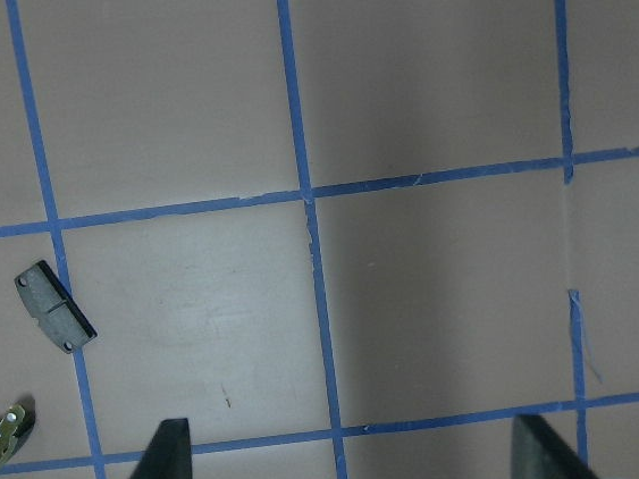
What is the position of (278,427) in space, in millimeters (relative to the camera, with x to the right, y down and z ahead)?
(-41, 187, 522)

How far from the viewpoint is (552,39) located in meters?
0.47

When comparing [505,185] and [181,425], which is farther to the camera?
[505,185]

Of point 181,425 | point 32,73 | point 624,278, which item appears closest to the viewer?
point 181,425

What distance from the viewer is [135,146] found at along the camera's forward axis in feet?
1.58

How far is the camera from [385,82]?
478 millimetres

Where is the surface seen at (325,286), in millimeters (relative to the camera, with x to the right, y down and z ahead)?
(5, 45, 503)

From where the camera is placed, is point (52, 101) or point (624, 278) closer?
point (52, 101)

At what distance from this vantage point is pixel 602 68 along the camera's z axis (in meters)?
0.48

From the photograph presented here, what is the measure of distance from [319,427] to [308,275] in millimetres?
154

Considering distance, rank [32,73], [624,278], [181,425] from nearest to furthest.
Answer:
[181,425] → [32,73] → [624,278]

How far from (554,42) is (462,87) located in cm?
9.0

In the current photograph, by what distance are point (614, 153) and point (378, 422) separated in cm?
33.9

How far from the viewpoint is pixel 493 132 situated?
1.594 ft

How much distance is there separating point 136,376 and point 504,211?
1.269ft

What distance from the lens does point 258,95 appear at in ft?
1.56

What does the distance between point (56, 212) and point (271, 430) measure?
29.5 cm

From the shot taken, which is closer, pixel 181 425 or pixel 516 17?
pixel 181 425

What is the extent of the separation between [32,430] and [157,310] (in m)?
0.18

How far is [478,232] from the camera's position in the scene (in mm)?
498

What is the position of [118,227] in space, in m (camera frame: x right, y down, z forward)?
(-0.189, -0.011, 0.491)

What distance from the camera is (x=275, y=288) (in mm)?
502

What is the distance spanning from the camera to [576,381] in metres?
0.52
